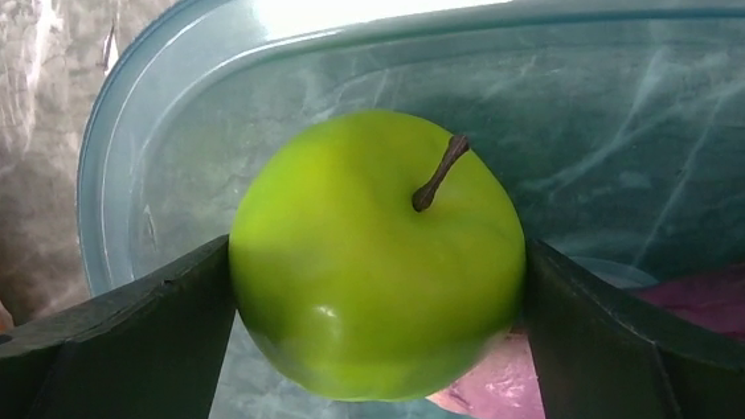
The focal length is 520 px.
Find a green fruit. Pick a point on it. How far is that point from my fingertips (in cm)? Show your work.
Where the fingertips would meet: pixel (377, 249), depth ≈ 14.9 cm
Green fruit: pixel (373, 299), depth ≈ 10.8 cm
Forward = object depth - fingertip depth = 10.8 - 14.9 = -4.1 cm
Right of the fingertips ≈ 0.1 cm
Down from the fingertips ≈ 0.5 cm
Straight-line distance = √(forward² + right² + down²) = √((-4.1)² + 0.1² + 0.5²) = 4.1 cm
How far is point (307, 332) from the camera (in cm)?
11.1
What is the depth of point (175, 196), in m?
0.225
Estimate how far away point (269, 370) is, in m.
0.240
